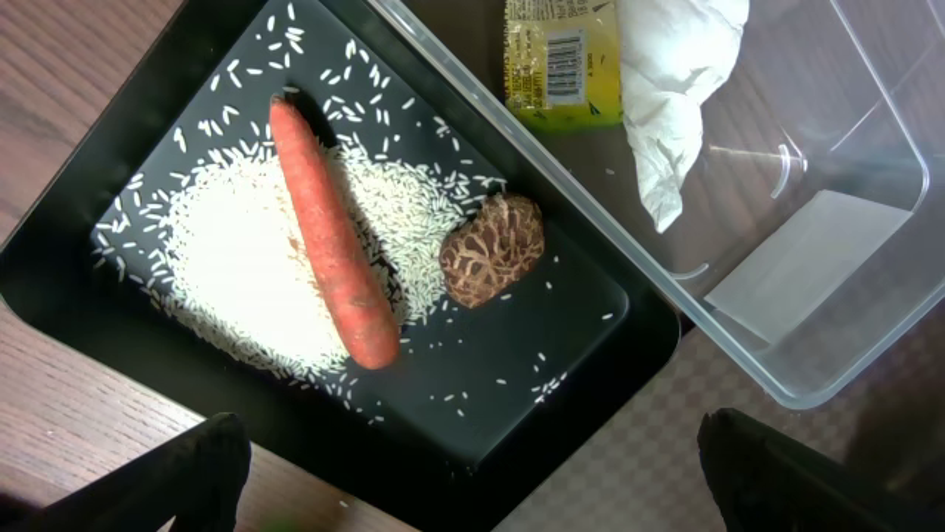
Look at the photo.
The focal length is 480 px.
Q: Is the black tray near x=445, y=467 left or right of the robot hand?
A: Left
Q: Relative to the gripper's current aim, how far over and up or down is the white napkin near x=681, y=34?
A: 3.7 inches to the right, 2.8 inches up
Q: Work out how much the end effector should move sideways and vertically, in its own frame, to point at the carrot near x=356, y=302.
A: 2.2 inches to the left, 1.7 inches down
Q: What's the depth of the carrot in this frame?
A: 9.0 inches
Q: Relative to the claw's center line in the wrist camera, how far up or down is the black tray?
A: 7.1 inches down
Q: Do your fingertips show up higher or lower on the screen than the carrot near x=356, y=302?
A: Lower
